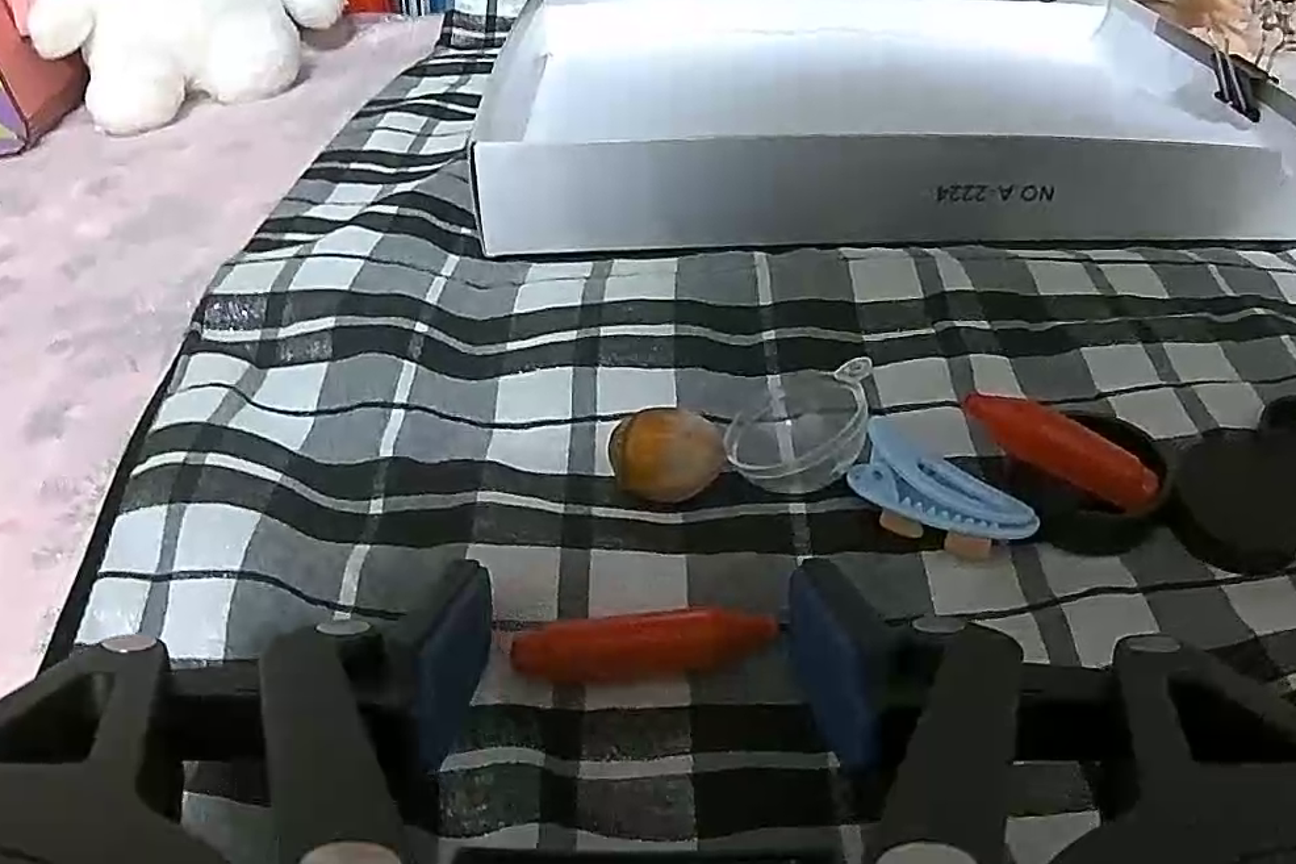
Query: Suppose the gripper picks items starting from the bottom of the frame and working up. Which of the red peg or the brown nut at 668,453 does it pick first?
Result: the red peg
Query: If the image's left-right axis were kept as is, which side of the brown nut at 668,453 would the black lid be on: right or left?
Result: right
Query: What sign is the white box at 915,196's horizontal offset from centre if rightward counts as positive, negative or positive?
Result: positive
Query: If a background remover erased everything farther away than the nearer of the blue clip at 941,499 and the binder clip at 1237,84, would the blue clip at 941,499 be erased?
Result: no
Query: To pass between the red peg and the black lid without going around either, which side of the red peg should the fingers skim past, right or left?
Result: right
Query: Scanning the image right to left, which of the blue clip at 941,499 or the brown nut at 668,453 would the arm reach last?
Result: the brown nut
